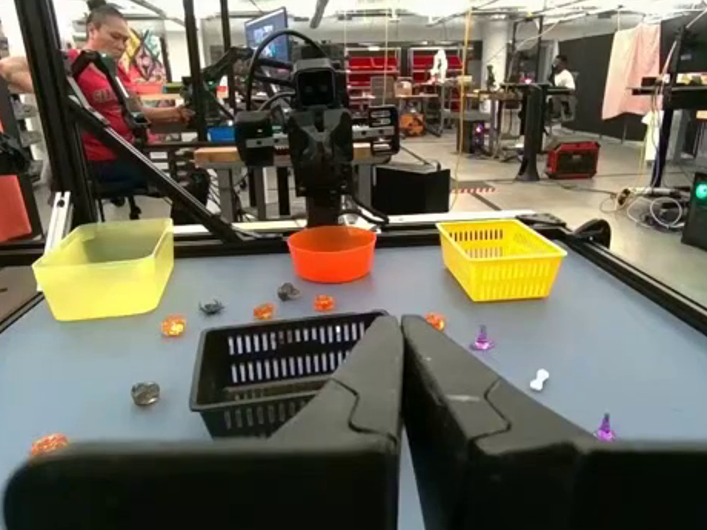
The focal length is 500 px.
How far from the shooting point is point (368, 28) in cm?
455.8

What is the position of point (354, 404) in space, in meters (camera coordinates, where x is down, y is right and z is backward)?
(0.019, 0.000, -0.068)

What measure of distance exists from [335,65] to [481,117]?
183.39 inches

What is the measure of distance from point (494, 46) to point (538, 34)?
39.8cm

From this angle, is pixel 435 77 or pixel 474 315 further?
pixel 435 77

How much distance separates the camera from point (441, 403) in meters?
0.07

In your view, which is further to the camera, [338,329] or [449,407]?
[338,329]

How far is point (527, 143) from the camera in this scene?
4909 mm

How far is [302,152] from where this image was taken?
1.834ft

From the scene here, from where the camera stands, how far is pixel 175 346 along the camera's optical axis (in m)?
0.49

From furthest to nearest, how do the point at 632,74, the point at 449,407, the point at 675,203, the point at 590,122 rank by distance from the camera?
the point at 590,122
the point at 632,74
the point at 675,203
the point at 449,407

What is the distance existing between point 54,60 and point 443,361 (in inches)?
29.30

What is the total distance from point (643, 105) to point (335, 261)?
16.224 ft

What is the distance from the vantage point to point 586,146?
4974 mm

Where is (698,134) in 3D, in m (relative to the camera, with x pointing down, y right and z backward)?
(-0.914, 2.416, -3.512)

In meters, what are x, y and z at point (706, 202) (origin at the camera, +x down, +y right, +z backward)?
(-0.396, 2.224, -3.164)

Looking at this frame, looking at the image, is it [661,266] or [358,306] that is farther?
[661,266]

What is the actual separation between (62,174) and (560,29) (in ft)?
16.57

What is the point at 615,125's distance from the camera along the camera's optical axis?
5048mm

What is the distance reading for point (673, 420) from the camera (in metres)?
0.37

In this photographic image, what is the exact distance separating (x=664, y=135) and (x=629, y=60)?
102.1 cm

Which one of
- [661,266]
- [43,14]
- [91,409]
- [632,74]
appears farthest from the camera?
[632,74]

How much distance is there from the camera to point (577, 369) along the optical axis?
0.44 m
